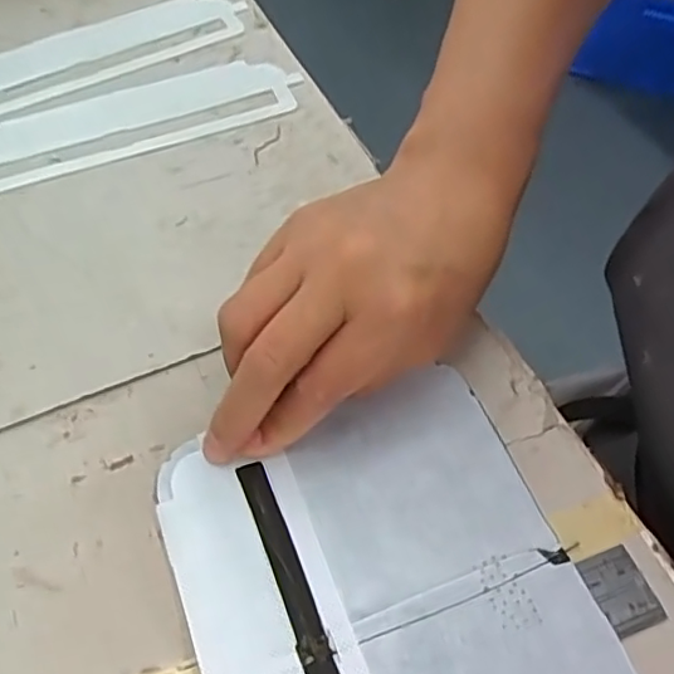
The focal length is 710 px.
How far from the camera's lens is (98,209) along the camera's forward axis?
1.139 ft

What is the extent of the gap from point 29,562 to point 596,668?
7.90 inches

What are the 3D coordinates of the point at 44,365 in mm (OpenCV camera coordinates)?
(-121, 13, 293)

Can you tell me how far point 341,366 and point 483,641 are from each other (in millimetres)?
106

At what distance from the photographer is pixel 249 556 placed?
24.4 centimetres

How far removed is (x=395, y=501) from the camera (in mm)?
259

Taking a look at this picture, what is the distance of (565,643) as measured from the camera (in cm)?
22.6

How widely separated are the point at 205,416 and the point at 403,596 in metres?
0.105

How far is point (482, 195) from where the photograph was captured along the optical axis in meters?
0.272

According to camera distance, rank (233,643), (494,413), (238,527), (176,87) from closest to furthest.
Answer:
1. (233,643)
2. (238,527)
3. (494,413)
4. (176,87)

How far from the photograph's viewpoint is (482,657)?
0.224m

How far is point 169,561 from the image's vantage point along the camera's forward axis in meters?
0.246

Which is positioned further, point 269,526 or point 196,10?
point 196,10

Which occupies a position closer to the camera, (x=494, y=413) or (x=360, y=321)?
(x=360, y=321)

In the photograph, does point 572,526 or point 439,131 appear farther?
point 439,131

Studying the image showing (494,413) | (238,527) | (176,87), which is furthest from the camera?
(176,87)

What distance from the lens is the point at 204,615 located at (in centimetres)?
23.3

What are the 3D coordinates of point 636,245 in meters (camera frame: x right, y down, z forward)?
(0.115, -0.034, 0.275)

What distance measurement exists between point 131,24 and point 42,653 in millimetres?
348

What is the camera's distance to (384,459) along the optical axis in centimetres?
26.8

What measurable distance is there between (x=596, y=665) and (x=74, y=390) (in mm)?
220

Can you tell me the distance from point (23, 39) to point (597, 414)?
0.386 m

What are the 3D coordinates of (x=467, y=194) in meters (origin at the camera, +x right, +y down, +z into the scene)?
(0.048, -0.052, 0.269)
